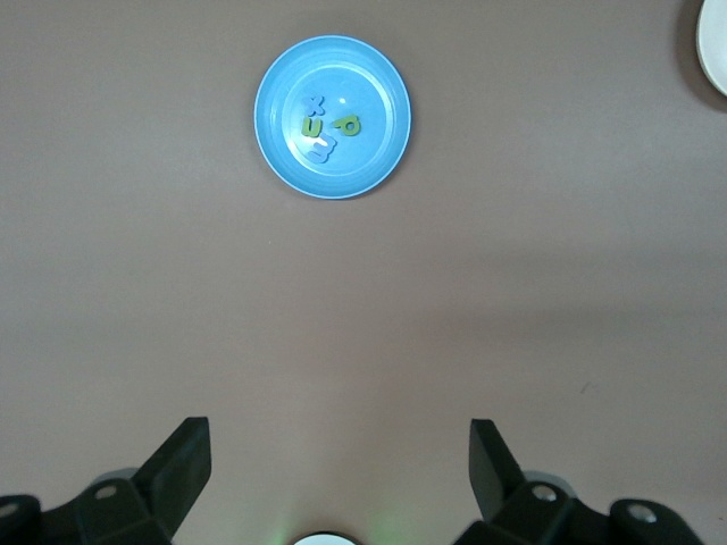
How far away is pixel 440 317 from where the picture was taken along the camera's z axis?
0.625m

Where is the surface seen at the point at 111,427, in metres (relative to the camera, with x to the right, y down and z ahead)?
(-0.391, 0.230, 0.669)

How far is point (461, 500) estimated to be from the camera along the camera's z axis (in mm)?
678

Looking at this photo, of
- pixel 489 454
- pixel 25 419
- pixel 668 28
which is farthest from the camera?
pixel 25 419

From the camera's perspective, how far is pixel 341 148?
580 millimetres

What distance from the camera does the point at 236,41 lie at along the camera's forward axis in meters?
0.563

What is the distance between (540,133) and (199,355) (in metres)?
0.567

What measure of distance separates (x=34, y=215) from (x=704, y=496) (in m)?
1.069

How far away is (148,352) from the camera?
0.645m

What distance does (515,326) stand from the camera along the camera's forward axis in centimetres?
62.5

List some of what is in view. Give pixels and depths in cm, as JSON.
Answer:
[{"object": "blue plate", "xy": [382, 153], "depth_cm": 57.6}]

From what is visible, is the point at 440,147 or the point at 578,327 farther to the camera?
the point at 578,327

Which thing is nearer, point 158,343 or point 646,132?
point 646,132

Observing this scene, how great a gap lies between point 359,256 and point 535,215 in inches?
9.68

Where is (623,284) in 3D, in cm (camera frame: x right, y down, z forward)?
(35.8, 1.0, 61.1)

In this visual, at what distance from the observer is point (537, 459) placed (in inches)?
26.08

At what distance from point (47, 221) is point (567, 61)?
2.409ft

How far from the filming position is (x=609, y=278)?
2.002 ft
